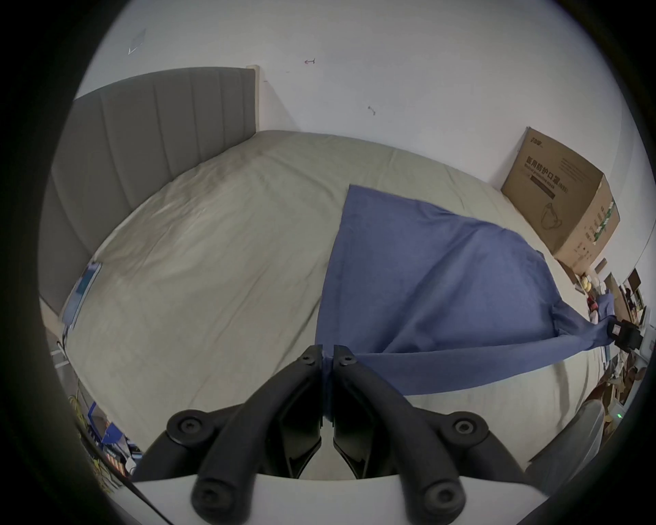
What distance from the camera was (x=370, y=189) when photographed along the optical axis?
428 millimetres

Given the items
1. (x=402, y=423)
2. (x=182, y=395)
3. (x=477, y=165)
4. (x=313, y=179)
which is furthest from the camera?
(x=477, y=165)

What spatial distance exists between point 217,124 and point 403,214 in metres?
0.71

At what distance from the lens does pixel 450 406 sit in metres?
0.15

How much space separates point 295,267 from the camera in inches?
10.15

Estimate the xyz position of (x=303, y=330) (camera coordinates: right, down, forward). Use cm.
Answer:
(-2.7, 7.3, 20.1)

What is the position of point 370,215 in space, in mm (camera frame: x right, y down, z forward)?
(77, -88, 347)

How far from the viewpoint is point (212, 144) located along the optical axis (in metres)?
0.54

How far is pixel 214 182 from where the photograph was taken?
40.2cm

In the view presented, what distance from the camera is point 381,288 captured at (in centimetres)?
24.1

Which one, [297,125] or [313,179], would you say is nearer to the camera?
[313,179]

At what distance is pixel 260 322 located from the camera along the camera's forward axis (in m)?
0.20

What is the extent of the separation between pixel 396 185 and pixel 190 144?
64.5cm

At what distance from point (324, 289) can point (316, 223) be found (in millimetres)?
131

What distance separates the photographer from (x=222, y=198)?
1.164ft

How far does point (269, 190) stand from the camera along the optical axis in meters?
0.38

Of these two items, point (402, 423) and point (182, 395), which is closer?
point (402, 423)

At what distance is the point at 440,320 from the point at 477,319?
67 mm

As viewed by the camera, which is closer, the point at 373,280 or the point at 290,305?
the point at 290,305

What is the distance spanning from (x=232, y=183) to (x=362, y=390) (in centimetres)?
48.2

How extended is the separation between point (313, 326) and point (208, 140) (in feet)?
2.33

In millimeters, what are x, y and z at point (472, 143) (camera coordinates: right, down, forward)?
(780, -651, 723)

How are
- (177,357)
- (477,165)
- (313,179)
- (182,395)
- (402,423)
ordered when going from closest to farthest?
(402,423)
(182,395)
(177,357)
(313,179)
(477,165)
